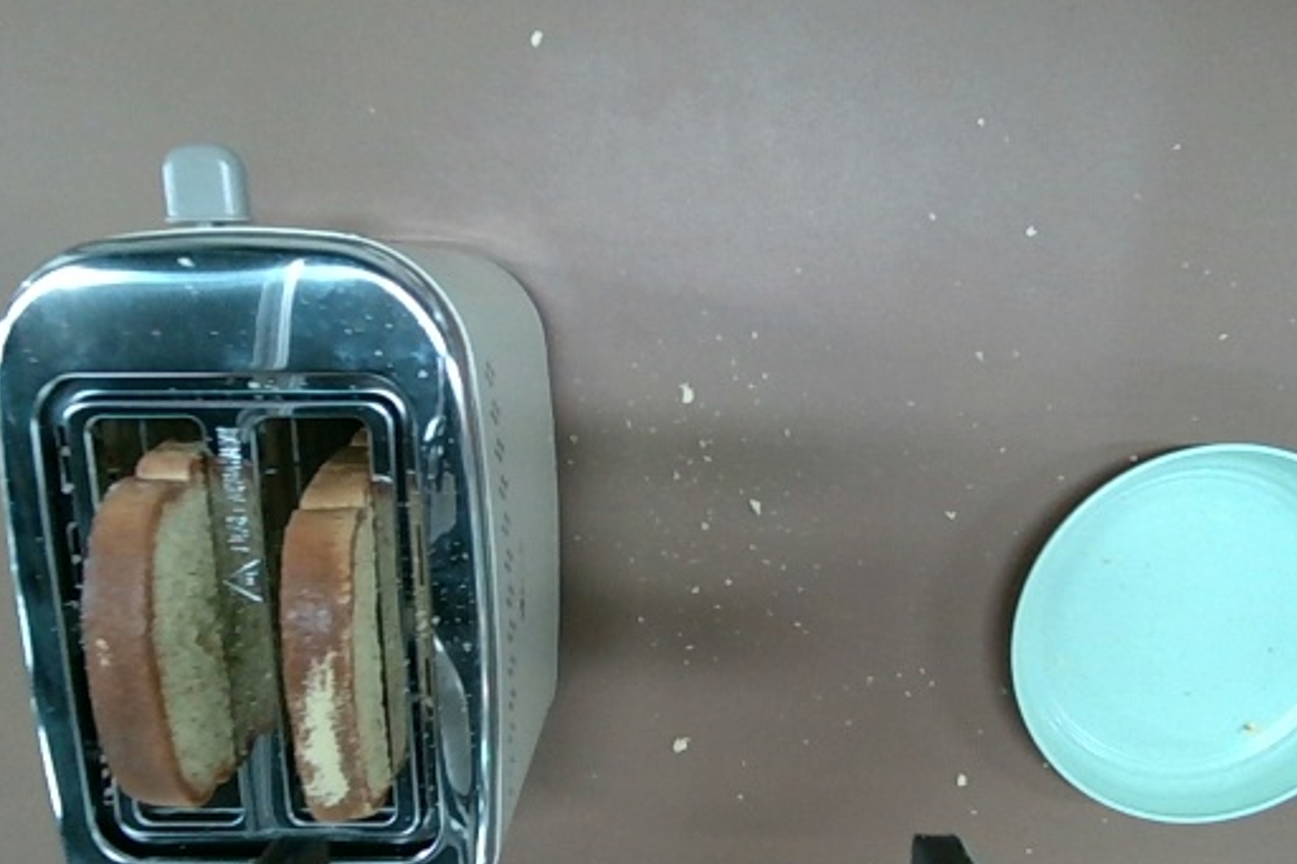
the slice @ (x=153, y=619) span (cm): 10
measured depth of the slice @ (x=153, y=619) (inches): 11
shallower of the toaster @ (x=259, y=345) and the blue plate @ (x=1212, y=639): toaster
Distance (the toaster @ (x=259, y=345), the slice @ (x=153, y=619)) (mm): 85
